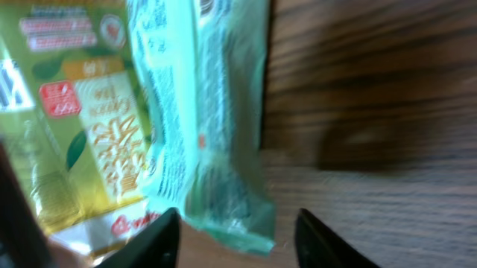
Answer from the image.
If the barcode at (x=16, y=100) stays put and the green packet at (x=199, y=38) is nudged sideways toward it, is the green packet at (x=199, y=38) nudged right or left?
Left

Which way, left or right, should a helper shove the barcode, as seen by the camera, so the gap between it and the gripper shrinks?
Right

